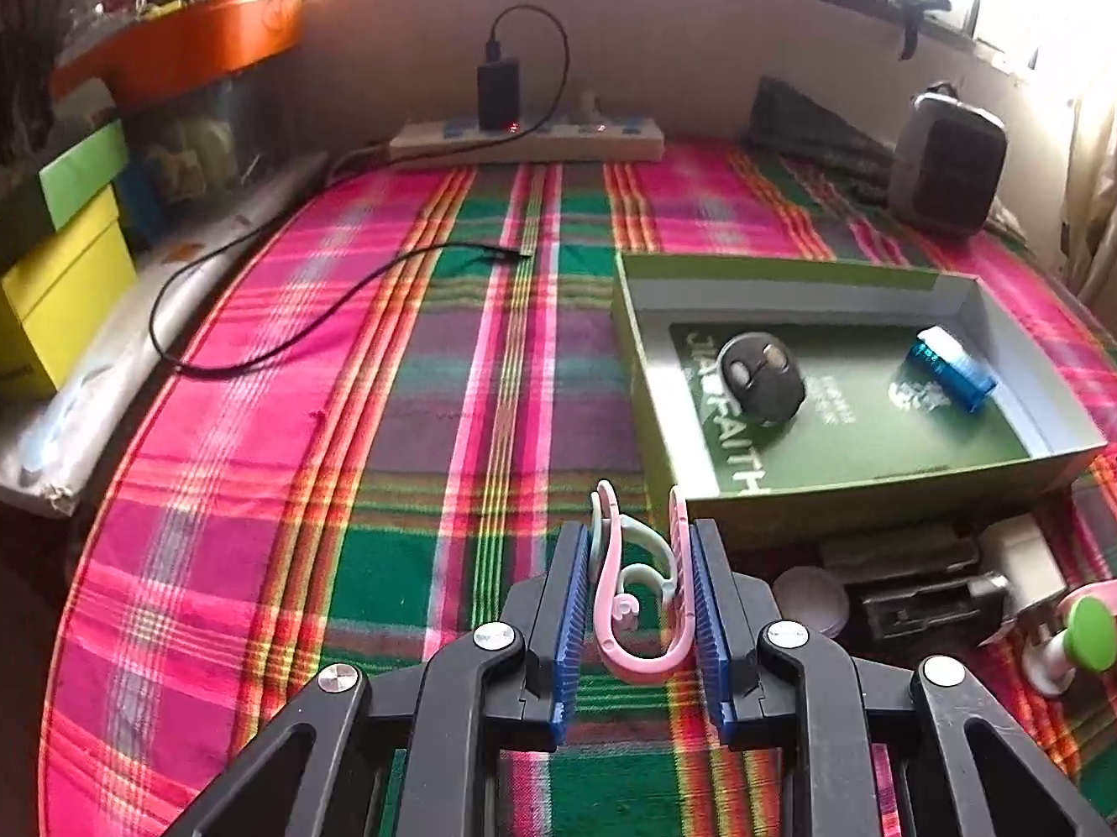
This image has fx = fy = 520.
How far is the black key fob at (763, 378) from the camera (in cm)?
22.6
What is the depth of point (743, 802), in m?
0.116
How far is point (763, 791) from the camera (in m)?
0.118
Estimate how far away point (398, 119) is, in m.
0.471
